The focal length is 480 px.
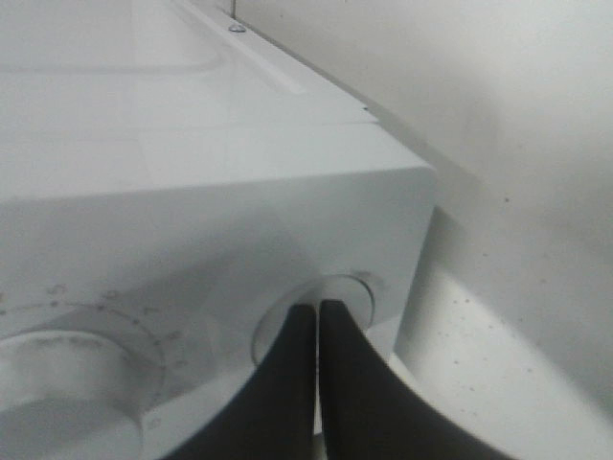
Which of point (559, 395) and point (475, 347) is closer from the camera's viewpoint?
point (559, 395)

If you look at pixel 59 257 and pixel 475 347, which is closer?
pixel 59 257

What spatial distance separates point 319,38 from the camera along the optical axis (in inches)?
8.65

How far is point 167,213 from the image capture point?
9.1 cm

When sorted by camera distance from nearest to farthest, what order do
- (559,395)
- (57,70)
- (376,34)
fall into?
(559,395) → (57,70) → (376,34)

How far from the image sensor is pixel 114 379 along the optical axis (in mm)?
90

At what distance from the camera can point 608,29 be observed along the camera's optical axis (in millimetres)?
99

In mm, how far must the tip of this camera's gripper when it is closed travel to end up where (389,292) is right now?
25

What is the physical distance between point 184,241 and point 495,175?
8.3 cm

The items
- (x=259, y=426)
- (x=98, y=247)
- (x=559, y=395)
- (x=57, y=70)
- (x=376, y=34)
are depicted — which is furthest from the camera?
(x=376, y=34)

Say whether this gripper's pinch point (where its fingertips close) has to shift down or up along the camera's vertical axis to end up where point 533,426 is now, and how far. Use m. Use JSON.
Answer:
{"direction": "down", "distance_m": 0.022}

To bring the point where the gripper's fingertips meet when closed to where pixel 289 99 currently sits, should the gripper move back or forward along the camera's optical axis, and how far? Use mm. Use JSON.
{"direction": "forward", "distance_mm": 27}

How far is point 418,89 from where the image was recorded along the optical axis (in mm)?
156

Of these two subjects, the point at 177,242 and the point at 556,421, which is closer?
the point at 177,242

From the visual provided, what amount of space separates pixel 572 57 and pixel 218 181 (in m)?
0.082

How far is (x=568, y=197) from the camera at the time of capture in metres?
0.109

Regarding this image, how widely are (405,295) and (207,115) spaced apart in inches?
2.81

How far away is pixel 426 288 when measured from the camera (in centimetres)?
15.7

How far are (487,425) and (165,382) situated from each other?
3.55 inches

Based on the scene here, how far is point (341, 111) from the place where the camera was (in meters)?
0.145

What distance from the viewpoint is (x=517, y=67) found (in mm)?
121

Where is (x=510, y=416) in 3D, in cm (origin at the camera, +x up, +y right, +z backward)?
(-5.4, 5.4, -12.8)

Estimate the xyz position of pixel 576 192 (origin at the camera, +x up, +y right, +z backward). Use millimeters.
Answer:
(5, 60, -107)

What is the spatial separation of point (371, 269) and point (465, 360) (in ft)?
0.159

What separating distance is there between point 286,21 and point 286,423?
0.226 meters

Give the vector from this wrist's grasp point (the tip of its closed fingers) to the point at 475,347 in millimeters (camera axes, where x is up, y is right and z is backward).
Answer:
(-7, 48, -18)

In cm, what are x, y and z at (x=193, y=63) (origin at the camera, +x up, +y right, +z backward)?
(5.1, -3.9, -16.4)
